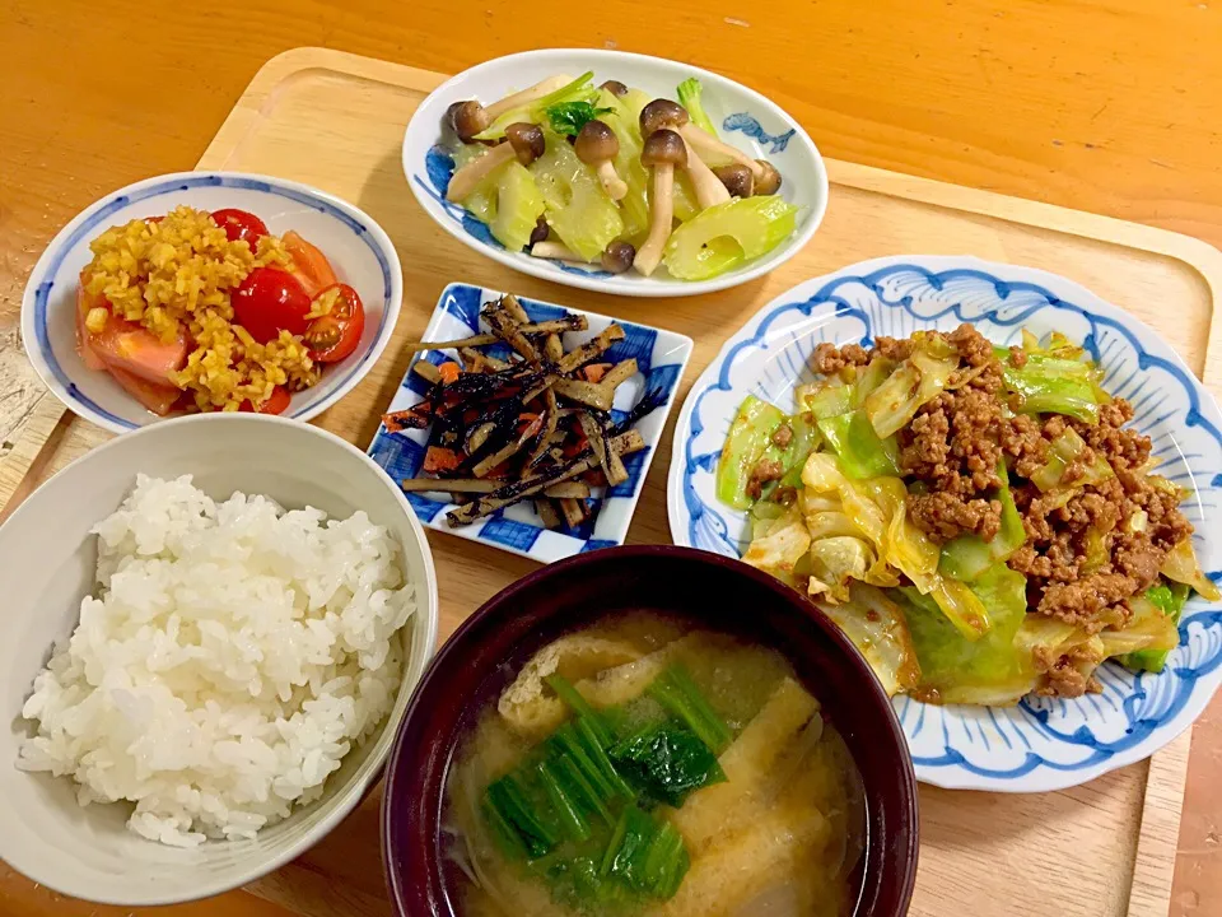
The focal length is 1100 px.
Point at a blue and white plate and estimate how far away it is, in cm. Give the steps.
Pixel: (644, 75)
Edge pixels: (404, 140), (824, 171)
Span in pixels = √((824 − 404)² + (171 − 140)²) = 421 px
True span ≈ 17.6 cm
Depth = focal length × true span ÷ span in pixels = 1100 × 17.6 ÷ 421 = 46.0 cm
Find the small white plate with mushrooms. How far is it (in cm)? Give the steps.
Pixel: (614, 172)
Edge pixels: (404, 142), (824, 203)
Span in pixels = √((824 − 404)² + (203 − 142)²) = 424 px
True span ≈ 17.0 cm
Depth = focal length × true span ÷ span in pixels = 1100 × 17.0 ÷ 424 = 44.1 cm
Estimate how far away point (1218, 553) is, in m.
0.349
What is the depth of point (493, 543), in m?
0.361
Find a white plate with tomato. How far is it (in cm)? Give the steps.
Pixel: (261, 294)
Edge pixels: (24, 338), (401, 271)
Span in pixels = √((401 − 24)² + (338 − 271)²) = 383 px
True span ≈ 13.9 cm
Depth = focal length × true span ÷ span in pixels = 1100 × 13.9 ÷ 383 = 39.9 cm
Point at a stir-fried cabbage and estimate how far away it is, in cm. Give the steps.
Pixel: (968, 573)
Edge pixels: (738, 424), (1174, 646)
Span in pixels = √((1174 − 738)² + (646 − 424)²) = 489 px
True span ≈ 15.4 cm
Depth = focal length × true span ÷ span in pixels = 1100 × 15.4 ÷ 489 = 34.6 cm
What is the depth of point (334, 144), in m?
0.473
